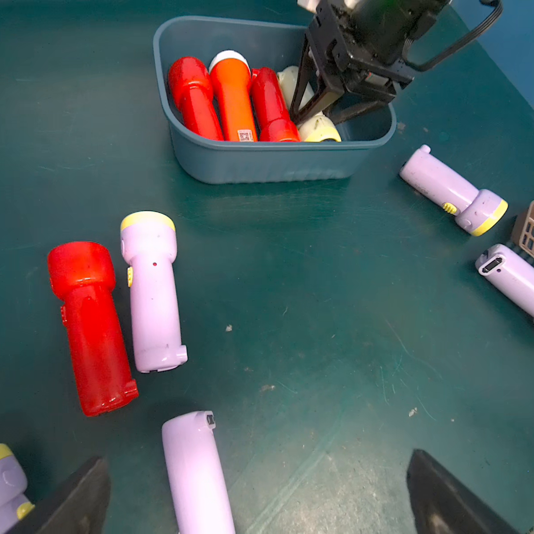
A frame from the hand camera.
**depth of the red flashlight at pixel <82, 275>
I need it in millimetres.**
That's 214 mm.

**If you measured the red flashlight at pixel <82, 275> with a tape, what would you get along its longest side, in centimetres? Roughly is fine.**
Probably 11 cm.

